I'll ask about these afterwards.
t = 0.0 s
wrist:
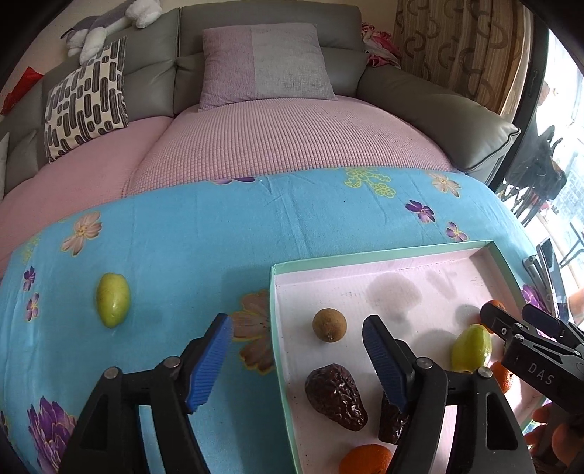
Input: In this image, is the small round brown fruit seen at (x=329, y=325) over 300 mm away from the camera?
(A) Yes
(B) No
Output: B
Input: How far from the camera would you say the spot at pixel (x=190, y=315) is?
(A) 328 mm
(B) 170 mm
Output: B
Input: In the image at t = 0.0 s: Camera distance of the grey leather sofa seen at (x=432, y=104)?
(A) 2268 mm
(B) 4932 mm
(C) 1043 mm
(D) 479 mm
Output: D
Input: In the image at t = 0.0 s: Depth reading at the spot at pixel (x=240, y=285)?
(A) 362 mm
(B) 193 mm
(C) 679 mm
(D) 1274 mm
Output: B
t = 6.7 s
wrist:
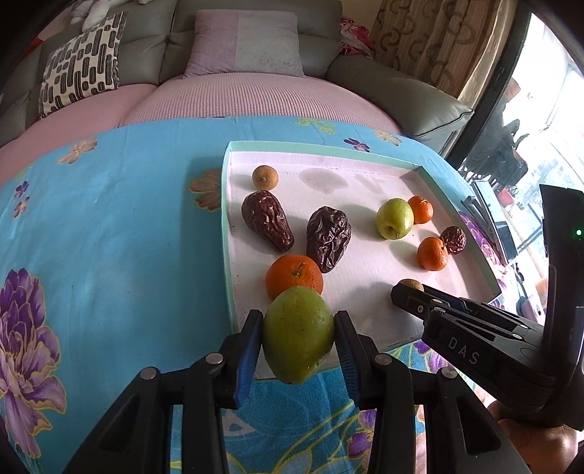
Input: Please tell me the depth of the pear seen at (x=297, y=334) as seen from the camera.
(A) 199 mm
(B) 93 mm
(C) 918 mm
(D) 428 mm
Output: B
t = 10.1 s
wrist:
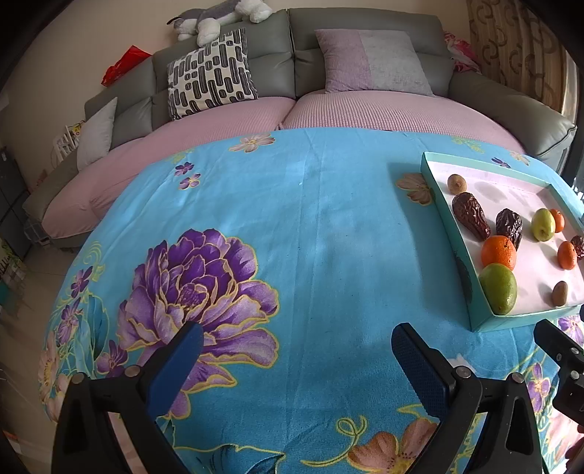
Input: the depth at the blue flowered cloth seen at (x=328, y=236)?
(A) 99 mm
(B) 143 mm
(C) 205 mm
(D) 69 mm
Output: C
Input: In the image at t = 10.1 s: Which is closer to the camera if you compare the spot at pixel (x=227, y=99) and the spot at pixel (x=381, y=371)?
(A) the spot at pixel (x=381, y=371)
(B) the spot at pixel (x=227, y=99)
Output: A
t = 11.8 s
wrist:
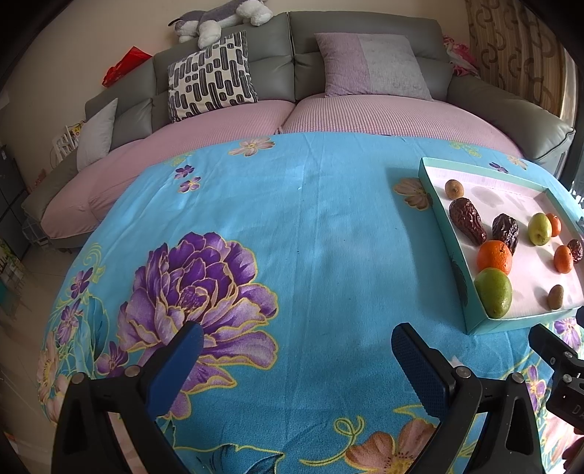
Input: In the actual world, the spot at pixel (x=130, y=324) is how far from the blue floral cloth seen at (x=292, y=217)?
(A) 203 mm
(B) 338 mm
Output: A
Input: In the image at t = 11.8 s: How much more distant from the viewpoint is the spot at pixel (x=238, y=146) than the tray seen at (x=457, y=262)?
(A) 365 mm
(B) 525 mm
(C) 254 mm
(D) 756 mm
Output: C
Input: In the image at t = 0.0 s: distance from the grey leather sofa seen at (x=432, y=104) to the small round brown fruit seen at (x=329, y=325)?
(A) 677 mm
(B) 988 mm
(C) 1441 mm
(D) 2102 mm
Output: A
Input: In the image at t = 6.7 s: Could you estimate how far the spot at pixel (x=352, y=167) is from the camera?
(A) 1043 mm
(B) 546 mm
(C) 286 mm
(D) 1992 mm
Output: C
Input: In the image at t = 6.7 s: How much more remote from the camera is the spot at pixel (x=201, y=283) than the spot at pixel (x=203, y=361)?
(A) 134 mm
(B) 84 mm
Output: B
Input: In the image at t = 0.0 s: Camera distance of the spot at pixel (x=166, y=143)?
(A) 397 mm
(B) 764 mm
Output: A
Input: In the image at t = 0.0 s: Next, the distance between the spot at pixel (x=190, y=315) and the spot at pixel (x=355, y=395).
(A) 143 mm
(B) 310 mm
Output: A
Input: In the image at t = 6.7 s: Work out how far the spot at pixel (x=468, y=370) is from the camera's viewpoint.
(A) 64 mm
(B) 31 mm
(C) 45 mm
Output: A
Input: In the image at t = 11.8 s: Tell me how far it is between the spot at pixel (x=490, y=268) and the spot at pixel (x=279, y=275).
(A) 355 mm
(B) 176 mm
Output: B
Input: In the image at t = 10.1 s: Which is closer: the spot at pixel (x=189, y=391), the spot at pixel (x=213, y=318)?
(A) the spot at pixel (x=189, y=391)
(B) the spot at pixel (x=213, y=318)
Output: A
